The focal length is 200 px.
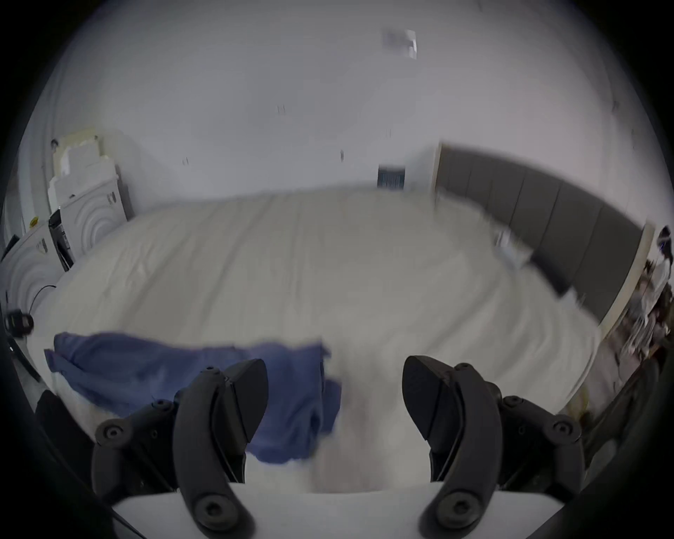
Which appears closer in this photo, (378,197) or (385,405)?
(385,405)

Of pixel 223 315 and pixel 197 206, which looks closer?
pixel 223 315

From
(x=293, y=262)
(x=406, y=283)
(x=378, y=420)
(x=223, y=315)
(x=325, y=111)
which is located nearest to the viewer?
(x=378, y=420)

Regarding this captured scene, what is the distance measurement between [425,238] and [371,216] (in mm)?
259

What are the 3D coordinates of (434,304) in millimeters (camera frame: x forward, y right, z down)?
(394, 209, 73)

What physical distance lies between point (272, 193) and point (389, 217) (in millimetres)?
716

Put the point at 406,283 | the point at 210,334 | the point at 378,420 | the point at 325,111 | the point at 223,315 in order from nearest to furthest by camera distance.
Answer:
the point at 378,420 → the point at 210,334 → the point at 223,315 → the point at 406,283 → the point at 325,111

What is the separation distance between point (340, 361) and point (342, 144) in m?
1.124

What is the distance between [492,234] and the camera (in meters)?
0.647

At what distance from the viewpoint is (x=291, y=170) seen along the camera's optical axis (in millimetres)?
1052

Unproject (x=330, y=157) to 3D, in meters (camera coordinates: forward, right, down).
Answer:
(1.039, -0.039, -0.653)

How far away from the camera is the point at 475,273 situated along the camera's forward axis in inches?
19.20

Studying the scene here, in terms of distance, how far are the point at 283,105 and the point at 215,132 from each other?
431 mm

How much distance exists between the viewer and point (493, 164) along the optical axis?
2.006 ft

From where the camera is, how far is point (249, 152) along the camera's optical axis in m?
0.955

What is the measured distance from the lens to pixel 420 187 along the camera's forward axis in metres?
1.184

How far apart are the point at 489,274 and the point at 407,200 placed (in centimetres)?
75.5

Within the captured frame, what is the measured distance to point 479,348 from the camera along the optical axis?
0.289 m

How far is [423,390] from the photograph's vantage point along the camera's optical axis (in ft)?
0.274

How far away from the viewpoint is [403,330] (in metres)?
0.337

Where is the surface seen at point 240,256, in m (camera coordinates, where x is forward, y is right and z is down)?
(0.504, -0.262, -0.036)

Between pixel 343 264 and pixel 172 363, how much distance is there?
42.6cm
